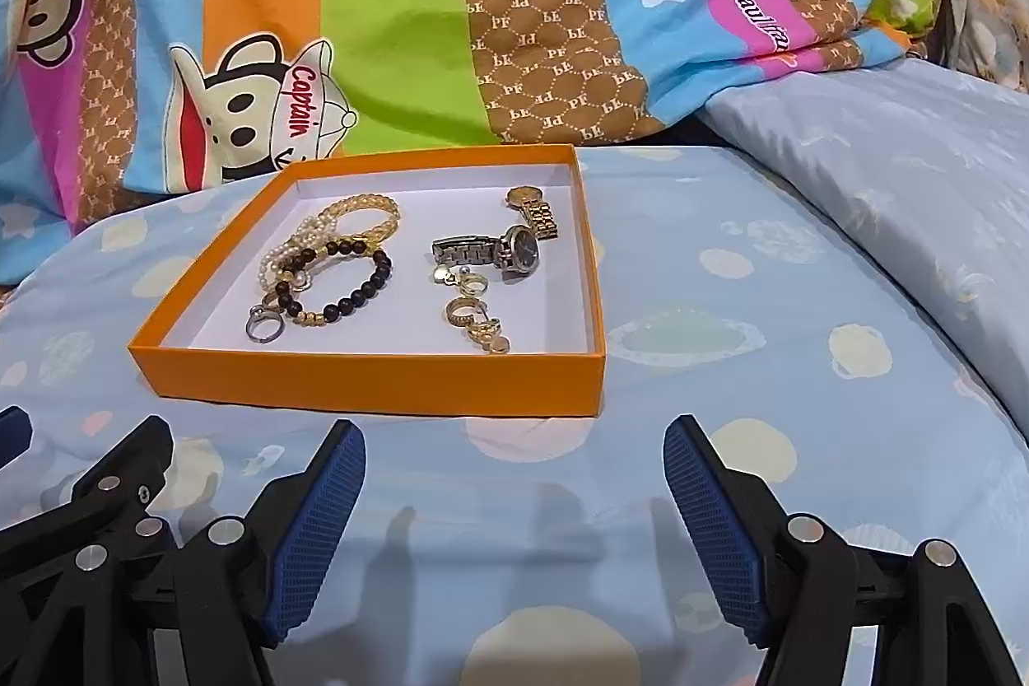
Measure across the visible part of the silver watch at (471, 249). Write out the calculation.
Real size: about 5.6 cm
Edges: (432, 249), (537, 249)
Apparent size = 537 - 432 = 105 px
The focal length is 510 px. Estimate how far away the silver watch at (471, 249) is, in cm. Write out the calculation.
Distance from the camera = focal length * real size / apparent size = 510 * 5.6 / 105 = 27.2 cm
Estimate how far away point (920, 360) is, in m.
0.19
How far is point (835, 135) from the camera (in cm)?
31.9
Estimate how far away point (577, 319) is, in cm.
23.0
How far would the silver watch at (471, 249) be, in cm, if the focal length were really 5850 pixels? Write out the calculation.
Distance from the camera = focal length * real size / apparent size = 5850 * 5.6 / 105 = 312.0 cm
